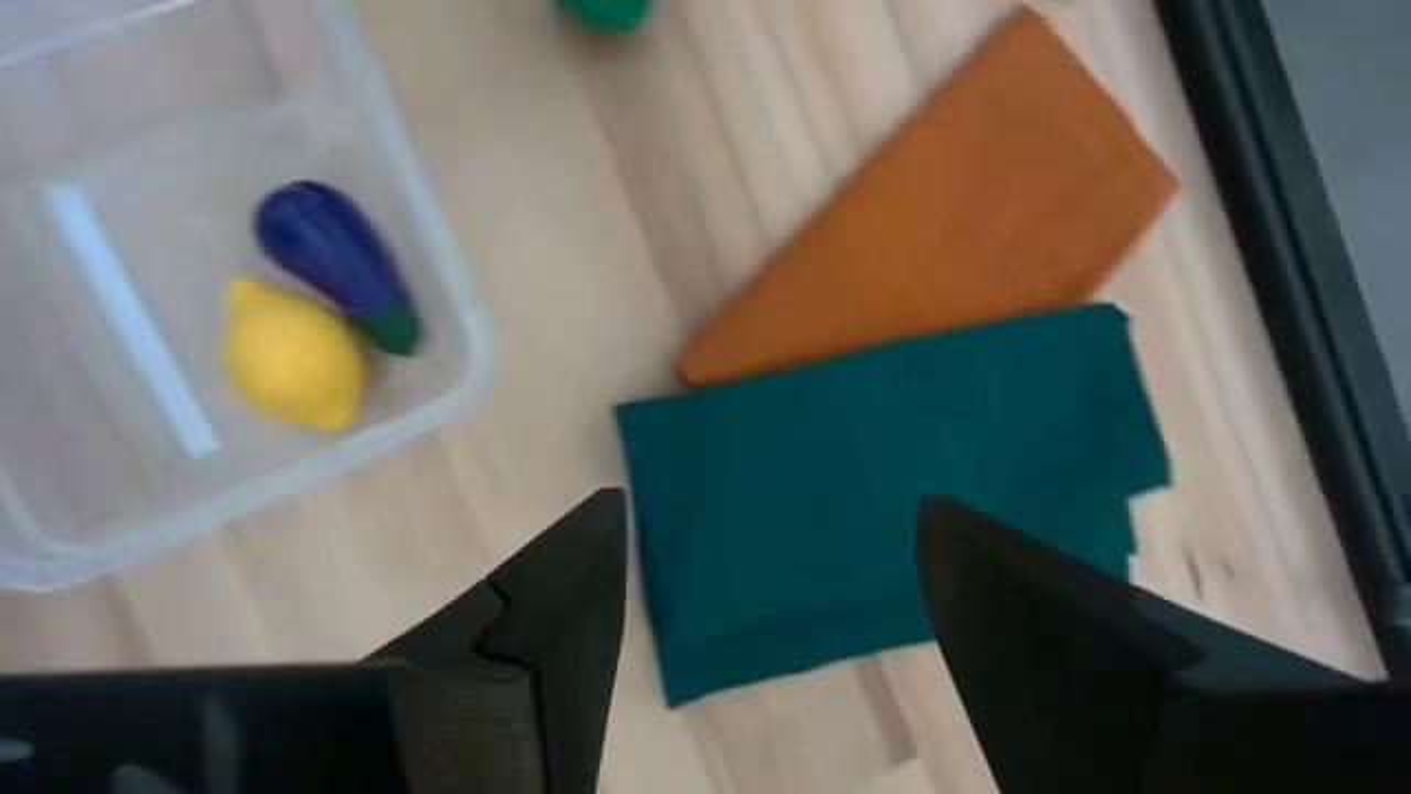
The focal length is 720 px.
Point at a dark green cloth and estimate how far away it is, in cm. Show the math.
Position in the image: (993, 415)
Endpoints: (641, 556), (1160, 439)
Size in the image = √((1160 - 641)² + (556 - 439)²) = 532 px
Physical size ≈ 23.2 cm
Depth = focal length · physical size / size in the image = 720 · 23.2 / 532 = 31.4 cm
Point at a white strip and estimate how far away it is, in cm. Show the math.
Position in the image: (71, 212)
Endpoints: (56, 185), (204, 453)
Size in the image = √((204 - 56)² + (453 - 185)²) = 306 px
Physical size ≈ 11.5 cm
Depth = focal length · physical size / size in the image = 720 · 11.5 / 306 = 27.1 cm
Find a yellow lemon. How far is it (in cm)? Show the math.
Position in the image: (292, 345)
Endpoints: (271, 416), (309, 300)
Size in the image = √((309 - 271)² + (416 - 300)²) = 122 px
Physical size ≈ 4.4 cm
Depth = focal length · physical size / size in the image = 720 · 4.4 / 122 = 26.0 cm
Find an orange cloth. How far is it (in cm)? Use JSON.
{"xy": [977, 230], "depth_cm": 32.3}
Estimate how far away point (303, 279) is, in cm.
26.3
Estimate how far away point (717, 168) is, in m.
0.32
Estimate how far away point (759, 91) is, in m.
0.32
